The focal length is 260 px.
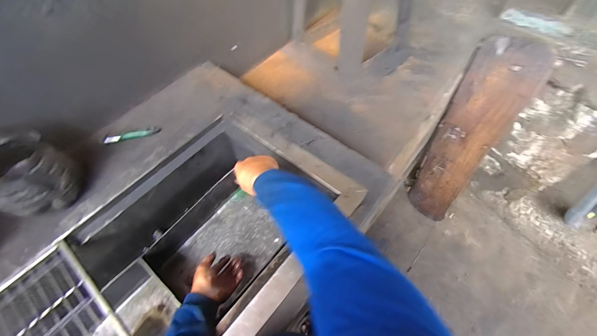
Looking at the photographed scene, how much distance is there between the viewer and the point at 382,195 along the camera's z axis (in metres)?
0.64

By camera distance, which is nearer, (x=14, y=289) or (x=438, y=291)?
(x=14, y=289)

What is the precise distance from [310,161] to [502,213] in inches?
54.23

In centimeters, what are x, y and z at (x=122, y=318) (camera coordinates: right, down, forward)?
(-47.0, 40.3, 70.7)

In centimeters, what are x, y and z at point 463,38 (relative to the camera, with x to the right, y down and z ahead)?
(72.1, -56.8, 115.5)

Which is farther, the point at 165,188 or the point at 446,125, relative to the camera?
the point at 446,125

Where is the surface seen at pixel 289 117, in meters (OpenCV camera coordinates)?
(-0.028, -0.147, 0.774)

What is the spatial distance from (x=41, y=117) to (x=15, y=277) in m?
0.53

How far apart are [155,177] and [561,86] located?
1.46m

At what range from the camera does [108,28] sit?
0.73 meters

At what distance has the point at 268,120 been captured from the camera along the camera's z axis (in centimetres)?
78.0

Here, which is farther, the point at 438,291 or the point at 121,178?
the point at 438,291

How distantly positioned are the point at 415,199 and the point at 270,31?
1.18 metres

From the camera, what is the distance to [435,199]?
1439mm

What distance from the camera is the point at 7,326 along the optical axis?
57.8cm

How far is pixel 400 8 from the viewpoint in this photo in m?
0.99

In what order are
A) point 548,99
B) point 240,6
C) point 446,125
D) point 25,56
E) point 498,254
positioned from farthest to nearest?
point 498,254 → point 446,125 → point 548,99 → point 240,6 → point 25,56

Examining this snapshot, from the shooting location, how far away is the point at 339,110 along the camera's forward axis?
3.197 ft

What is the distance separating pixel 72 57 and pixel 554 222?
7.055ft

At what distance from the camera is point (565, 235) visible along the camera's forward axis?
1323mm

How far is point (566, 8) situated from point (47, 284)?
6.413 ft

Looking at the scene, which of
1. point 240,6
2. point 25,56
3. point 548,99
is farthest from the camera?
point 548,99

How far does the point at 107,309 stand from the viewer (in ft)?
2.23
